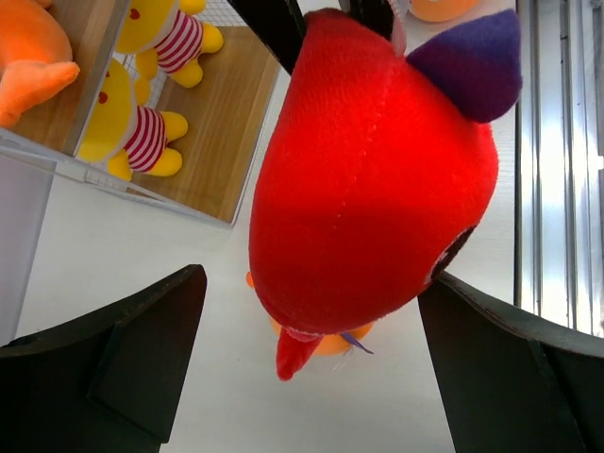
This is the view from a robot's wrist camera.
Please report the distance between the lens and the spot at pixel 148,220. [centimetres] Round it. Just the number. 54
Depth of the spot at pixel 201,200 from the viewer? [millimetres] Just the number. 504
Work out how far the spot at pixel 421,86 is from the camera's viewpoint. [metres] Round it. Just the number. 0.10
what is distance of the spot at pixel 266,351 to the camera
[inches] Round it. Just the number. 17
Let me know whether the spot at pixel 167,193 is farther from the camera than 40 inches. No
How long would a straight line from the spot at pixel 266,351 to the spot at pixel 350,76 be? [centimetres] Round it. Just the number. 40
